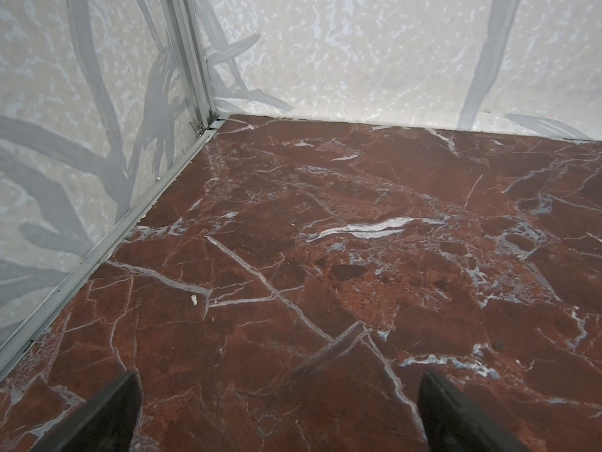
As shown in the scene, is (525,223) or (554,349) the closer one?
(554,349)

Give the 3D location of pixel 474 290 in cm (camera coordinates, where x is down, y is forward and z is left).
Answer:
(4.4, 21.8, -12.5)

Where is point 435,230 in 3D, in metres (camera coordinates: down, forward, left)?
(0.003, 0.258, -0.116)

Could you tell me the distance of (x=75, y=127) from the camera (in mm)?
277

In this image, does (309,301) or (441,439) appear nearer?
(441,439)

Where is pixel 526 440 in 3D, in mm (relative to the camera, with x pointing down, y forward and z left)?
(103, 156, -115)

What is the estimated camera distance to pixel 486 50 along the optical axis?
353 millimetres

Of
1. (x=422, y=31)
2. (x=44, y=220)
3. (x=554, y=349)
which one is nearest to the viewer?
(x=554, y=349)

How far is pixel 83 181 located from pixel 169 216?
11.2 centimetres

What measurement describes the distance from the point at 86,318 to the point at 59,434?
0.571 feet

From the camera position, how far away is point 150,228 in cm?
26.4

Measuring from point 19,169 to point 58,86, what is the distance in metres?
0.084

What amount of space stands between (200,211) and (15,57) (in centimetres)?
19.2

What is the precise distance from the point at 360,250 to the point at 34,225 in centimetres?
30.3

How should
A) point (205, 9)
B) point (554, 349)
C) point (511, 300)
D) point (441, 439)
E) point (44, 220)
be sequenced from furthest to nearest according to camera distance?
point (205, 9) > point (44, 220) > point (511, 300) > point (554, 349) > point (441, 439)

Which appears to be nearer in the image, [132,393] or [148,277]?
[132,393]

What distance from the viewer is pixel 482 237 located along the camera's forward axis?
0.829 ft

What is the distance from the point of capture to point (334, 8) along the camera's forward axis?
1.166ft

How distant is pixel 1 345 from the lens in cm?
23.3

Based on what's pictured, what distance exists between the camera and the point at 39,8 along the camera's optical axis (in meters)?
0.232

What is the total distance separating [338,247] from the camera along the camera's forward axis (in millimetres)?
247

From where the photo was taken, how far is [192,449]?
0.150 meters

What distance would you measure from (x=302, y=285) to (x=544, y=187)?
0.257 metres
